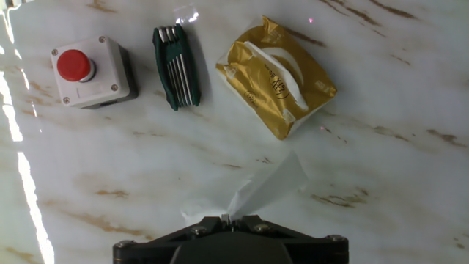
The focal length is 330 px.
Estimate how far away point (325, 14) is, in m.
0.444
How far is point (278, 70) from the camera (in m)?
0.382
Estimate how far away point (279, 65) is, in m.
0.380
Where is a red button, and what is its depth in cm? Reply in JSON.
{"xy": [87, 70], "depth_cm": 35.8}
